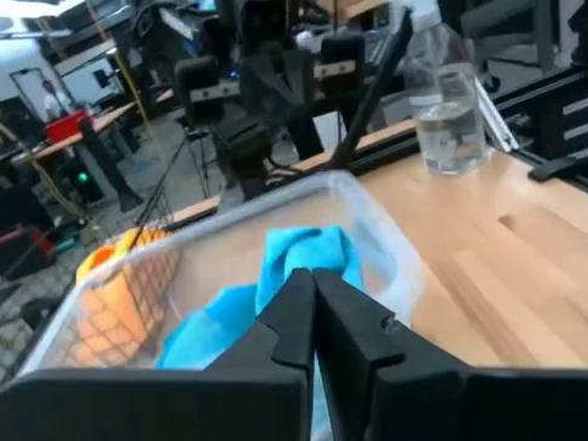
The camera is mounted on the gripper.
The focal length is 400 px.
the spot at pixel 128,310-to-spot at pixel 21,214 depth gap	342.8 centimeters
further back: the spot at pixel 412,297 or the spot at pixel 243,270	the spot at pixel 243,270
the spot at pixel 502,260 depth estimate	39.7 centimeters
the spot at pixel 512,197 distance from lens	47.9 centimeters
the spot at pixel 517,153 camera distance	56.1 centimeters
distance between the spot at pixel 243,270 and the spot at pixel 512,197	33.3 centimeters
